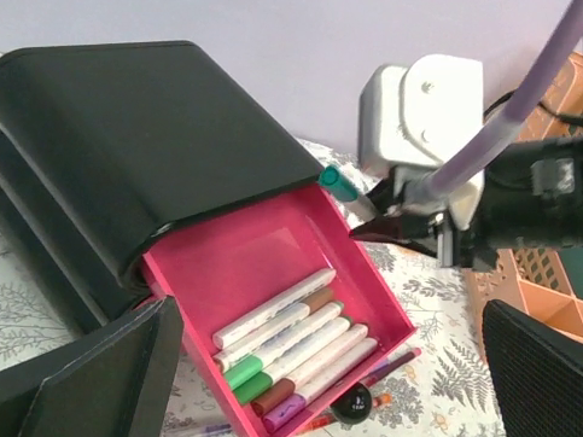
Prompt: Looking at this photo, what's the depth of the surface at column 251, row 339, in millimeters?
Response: 355 millimeters.

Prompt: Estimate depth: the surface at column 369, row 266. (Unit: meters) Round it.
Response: 0.42 meters.

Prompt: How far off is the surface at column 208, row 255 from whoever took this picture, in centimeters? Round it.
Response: 38 centimeters.

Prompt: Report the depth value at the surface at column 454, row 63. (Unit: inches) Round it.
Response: 8 inches.

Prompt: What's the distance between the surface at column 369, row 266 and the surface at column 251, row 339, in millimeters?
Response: 120 millimeters.

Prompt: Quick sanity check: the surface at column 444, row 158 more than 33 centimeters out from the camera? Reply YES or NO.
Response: NO.

